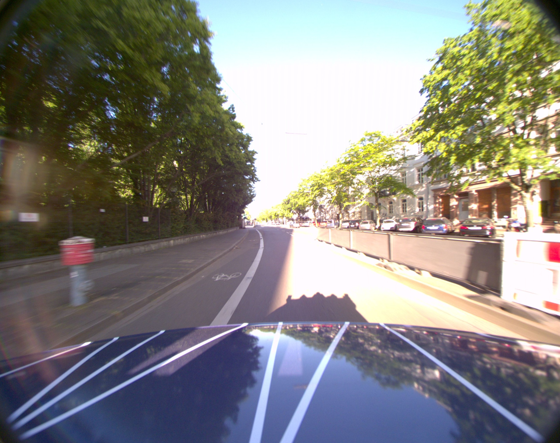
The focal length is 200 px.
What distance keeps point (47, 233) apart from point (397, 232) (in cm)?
2579

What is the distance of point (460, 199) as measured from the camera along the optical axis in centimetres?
2059

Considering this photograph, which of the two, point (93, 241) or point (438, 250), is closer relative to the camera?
point (438, 250)

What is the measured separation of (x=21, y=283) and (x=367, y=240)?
33.4 feet

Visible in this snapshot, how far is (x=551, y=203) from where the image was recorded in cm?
1522

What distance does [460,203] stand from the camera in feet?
68.0

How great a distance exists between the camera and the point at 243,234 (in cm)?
2655

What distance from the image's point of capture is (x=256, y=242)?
17.3m

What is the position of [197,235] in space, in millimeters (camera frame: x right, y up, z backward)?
(-6977, -1012, -16357)

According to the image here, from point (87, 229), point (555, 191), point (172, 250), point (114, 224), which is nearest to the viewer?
point (87, 229)

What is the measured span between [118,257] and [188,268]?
3.71 metres

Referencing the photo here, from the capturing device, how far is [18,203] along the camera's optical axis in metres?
6.01

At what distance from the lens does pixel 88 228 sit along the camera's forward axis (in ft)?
25.9

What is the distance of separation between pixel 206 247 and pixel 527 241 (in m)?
19.5

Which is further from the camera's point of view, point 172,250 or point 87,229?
point 172,250

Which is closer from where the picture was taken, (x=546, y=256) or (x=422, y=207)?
(x=546, y=256)

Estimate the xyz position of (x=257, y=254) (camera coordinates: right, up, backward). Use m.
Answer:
(-1.26, -1.67, -10.56)

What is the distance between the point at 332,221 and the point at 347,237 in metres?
31.3

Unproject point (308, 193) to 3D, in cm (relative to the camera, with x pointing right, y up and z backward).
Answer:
(641, 707, -4555)

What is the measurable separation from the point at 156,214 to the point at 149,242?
94.8 inches

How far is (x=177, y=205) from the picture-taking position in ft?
49.8

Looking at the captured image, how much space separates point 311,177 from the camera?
33.7 m

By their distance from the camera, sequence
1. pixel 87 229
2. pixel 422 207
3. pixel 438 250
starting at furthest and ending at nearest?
1. pixel 422 207
2. pixel 87 229
3. pixel 438 250
